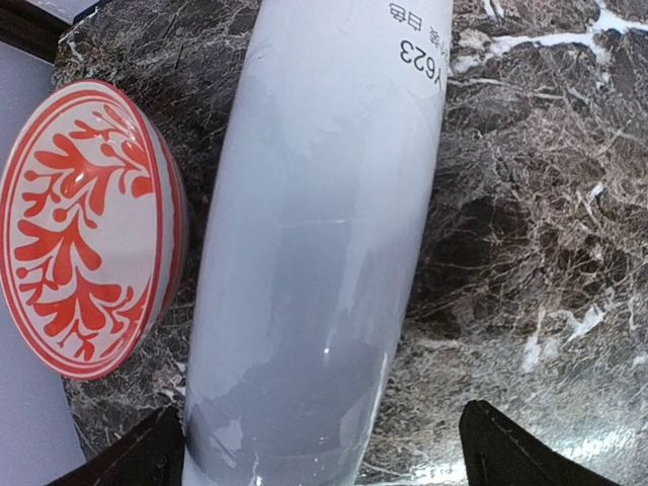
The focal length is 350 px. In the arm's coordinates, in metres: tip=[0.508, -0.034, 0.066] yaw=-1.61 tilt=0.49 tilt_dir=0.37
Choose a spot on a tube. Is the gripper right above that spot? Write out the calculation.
Tube: pixel (322, 189)
Where the gripper would land: (323, 428)
Error right in the image ≈ 0.004 m
Error up in the image ≈ 0.064 m
Image right, in the arm's axes = (cos(yaw), sin(yaw)) = (cos(-1.61), sin(-1.61)) = (-0.039, -0.999)
Image up, in the arm's axes = (-sin(yaw), cos(yaw)) = (0.999, -0.039)
Move = error right · image right + error up · image up = 0.004 · (-0.039, -0.999) + 0.064 · (0.999, -0.039) = (0.064, -0.006) m
Goal = tip + move = (0.508, -0.034) + (0.064, -0.006) = (0.572, -0.040) m
Length of the move = √(0.064² + (-0.006)²) = 0.064 m
Lined up (within 0.02 m)? 0.064 ≥ 0.02, so no
